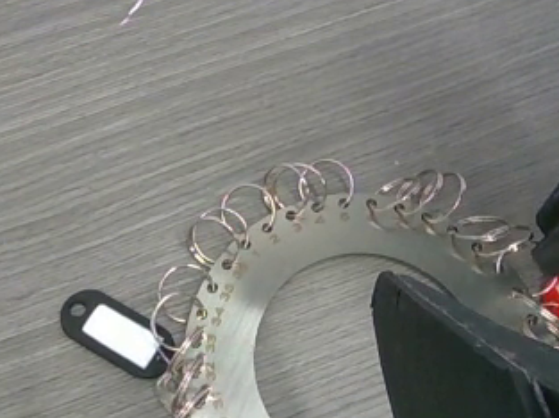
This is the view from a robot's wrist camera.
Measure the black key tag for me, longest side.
4.6 cm

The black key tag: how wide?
2.0 cm

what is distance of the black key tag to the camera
27.0 cm

